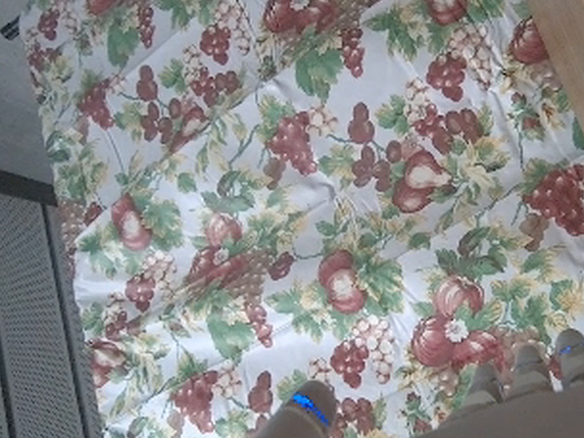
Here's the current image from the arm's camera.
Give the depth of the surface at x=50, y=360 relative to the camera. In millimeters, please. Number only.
1556
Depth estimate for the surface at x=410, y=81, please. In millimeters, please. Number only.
636
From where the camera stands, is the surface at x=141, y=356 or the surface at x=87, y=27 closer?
surface at x=141, y=356
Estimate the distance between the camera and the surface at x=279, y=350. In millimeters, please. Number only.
654
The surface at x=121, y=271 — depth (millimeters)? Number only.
842
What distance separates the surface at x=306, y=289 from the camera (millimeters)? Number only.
620
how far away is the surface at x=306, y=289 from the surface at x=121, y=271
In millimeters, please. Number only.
374
